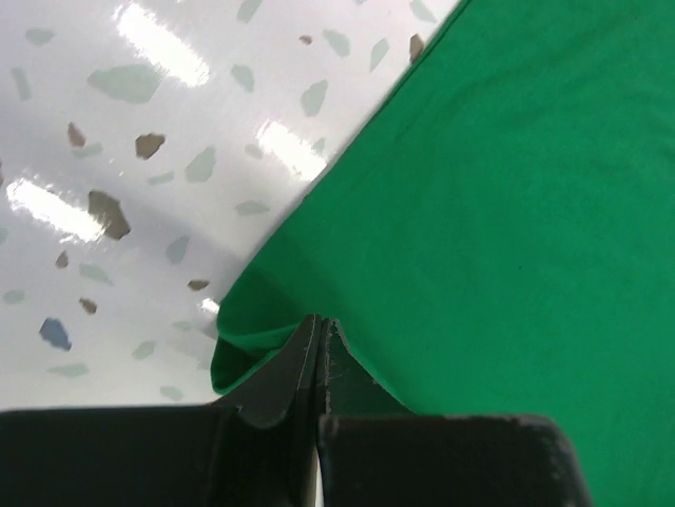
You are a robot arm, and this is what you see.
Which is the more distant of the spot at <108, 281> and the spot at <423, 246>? the spot at <423, 246>
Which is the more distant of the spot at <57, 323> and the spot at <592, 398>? the spot at <592, 398>
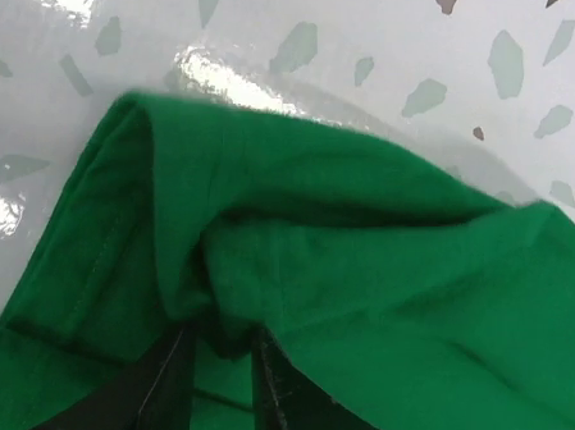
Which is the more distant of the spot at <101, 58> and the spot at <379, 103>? the spot at <379, 103>
